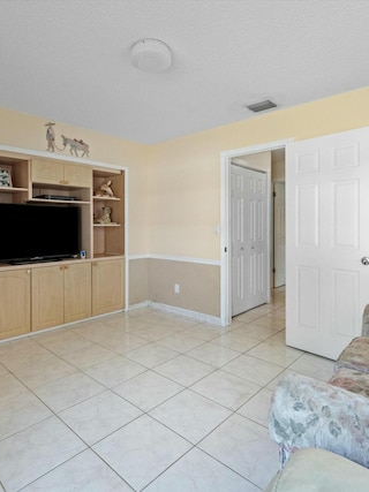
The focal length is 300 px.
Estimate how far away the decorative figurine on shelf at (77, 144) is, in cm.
364.6
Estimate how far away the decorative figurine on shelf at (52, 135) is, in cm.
341.6
